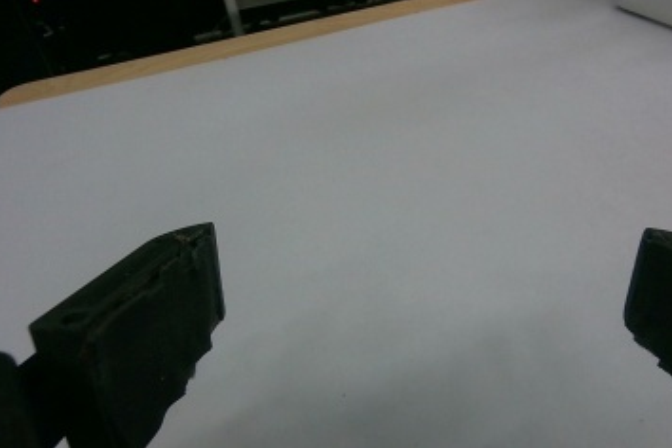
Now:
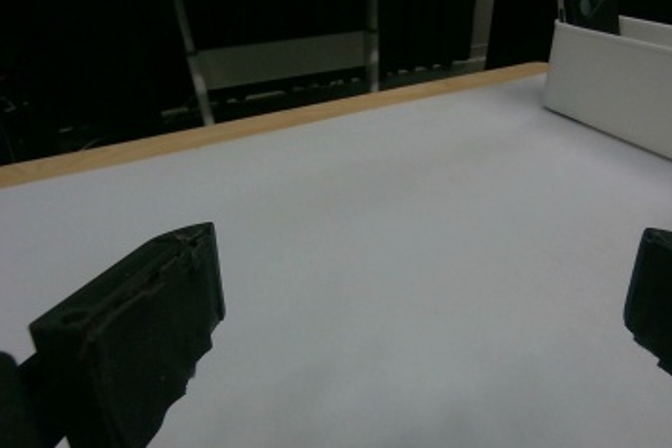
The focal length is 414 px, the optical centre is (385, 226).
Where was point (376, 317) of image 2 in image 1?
[420, 237]
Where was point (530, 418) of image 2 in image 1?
[595, 351]
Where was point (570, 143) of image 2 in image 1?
[648, 47]
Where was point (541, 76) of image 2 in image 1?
out of view
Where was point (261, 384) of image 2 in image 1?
[295, 303]
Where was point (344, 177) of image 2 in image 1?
[384, 87]
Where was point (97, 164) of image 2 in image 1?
[125, 78]
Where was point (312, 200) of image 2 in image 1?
[348, 112]
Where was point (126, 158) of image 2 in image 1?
[153, 71]
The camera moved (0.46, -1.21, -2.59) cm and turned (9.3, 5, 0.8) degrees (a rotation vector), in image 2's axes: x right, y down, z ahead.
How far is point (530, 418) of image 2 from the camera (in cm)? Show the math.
Same point in image 1: (595, 351)
Lens distortion: small
Corrected for the turn = (595, 351) rotated by (-9.3, -5, -0.8) degrees = (565, 419)
Shift in x = 565 − 530 = 35 px
Pixels from centre = 565 − 385 = 180 px
Depth = (focal length × move right − pixels from centre × move ahead) / shift = (414 × 0.46 − 180 × (-2.59)) / 35 = (190.44 − (-466.2)) / 35 = 656.64 / 35 = 18.8 cm
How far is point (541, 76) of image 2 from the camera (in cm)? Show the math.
Same point in image 1: out of view, so can't triangulate
Estimated depth ≈ 59.7 cm
